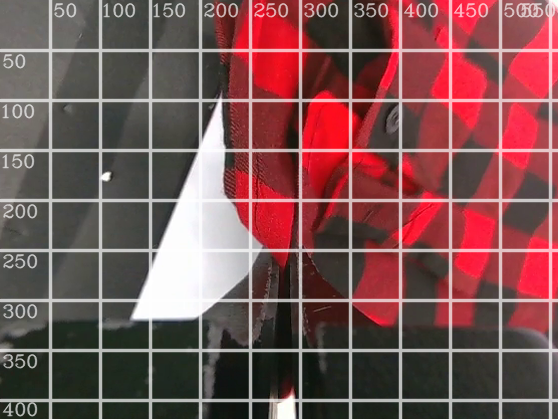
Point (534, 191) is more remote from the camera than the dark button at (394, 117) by 7.9 cm.
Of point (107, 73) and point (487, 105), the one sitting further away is point (487, 105).
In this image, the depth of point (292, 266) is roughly 11.8 cm.
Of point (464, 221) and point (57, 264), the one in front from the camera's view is point (57, 264).
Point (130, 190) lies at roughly 18.4 cm from the camera.
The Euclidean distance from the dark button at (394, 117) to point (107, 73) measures 13.3 cm.
